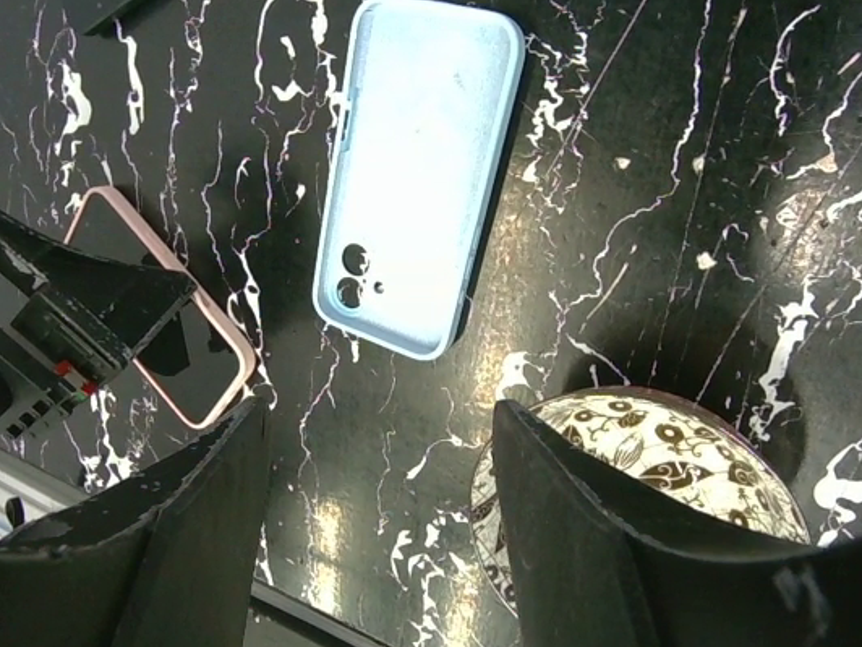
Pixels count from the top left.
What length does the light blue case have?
around 6.0 in
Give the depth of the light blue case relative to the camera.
Its depth is about 10.6 in.
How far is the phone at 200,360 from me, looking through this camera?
Depth: 14.7 in.
